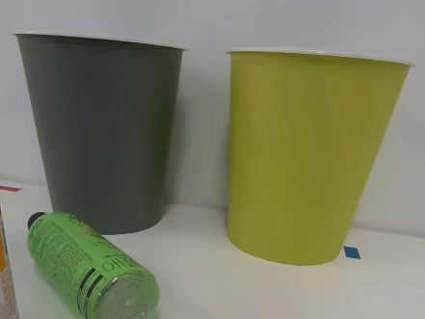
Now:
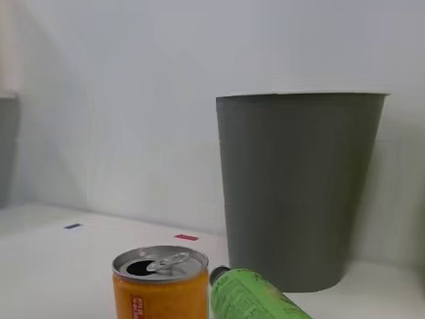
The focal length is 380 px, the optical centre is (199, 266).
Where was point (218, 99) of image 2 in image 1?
[19, 36]
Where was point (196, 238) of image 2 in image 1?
[17, 189]
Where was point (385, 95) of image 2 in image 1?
[182, 50]
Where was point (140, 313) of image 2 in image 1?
out of view
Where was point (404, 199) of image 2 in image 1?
[209, 148]
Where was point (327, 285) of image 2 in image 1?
[145, 226]
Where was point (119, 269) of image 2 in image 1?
out of view
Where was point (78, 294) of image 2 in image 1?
out of view
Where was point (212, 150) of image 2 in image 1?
[26, 93]
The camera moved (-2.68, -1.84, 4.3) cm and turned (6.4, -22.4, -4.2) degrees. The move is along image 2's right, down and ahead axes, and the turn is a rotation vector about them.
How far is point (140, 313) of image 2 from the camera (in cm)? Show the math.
Match in image 1: out of view, so can't triangulate
Estimated depth ≈ 18.9 cm
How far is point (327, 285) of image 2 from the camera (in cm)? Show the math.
Match in image 1: (145, 226)
Lens distortion: small
Without the rotation = (145, 226) rotated by (-6.4, 22.4, 4.2) degrees = (297, 270)
Disparity in x = 297 - 327 = -30 px
Pixels from centre = 297 - 199 = 98 px
Depth = (focal length × move right - pixels from centre × move ahead) / disparity = (380 × (-2.68) - 98 × 4.3) / (-30) = (-1018.4 - 421.4) / (-30) = -1439.8 / (-30) = 48.0 cm
